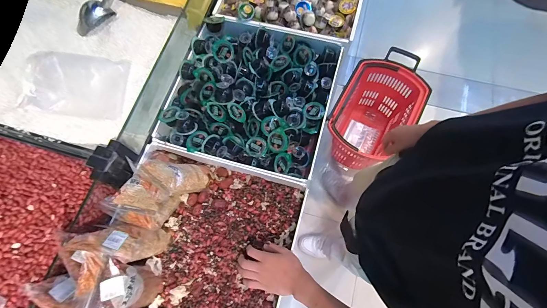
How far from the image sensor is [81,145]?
0.579 metres

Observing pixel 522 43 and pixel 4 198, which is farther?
pixel 522 43

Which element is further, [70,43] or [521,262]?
[70,43]

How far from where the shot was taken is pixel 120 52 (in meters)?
0.632

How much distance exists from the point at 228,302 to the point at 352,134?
3.736 ft

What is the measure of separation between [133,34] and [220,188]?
425 millimetres

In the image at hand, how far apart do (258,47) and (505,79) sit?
2.087 metres

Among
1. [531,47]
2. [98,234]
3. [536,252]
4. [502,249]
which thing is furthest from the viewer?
[531,47]

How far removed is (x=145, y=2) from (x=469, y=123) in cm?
77.0

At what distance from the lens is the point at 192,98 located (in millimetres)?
736

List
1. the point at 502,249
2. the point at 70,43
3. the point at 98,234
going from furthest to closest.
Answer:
the point at 70,43 > the point at 98,234 > the point at 502,249

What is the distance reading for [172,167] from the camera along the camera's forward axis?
0.601 m

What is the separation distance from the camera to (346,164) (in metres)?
1.415

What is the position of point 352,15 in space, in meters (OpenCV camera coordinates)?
(0.237, -0.411, 0.820)

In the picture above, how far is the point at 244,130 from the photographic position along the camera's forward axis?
73.7 cm

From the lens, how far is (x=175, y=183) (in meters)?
0.585

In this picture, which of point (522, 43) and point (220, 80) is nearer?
point (220, 80)

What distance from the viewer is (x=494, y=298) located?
8.66 inches

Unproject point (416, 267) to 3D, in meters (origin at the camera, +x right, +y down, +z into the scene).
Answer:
(0.173, 0.137, 0.333)

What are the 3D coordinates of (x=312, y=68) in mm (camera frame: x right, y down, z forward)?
(108, -234, 754)

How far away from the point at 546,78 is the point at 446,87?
868 millimetres

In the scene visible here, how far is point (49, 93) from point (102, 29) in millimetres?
201

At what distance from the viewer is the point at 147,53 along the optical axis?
0.651m
